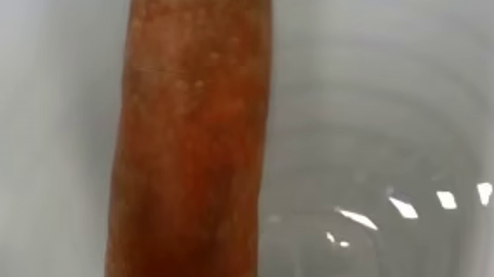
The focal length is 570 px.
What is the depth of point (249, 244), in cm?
7.9
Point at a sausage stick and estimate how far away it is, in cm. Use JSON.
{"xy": [186, 171], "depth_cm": 7.3}
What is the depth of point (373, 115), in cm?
9.7
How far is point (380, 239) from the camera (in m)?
0.11
